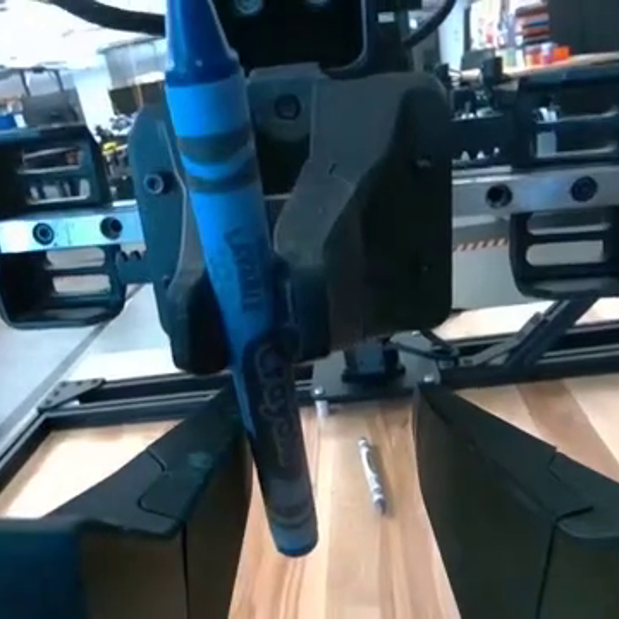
**Question:** Could you tell me how far to the left or right the blue crayon at 246,293 is from the fingers?
**Answer:** 0.6 inches left

**Question:** From the end effector's own viewpoint, up or down to point at the blue crayon at 246,293?
**Answer:** up

**Question:** What is the depth value of the blue crayon at 246,293?
**Answer:** 2.9 inches

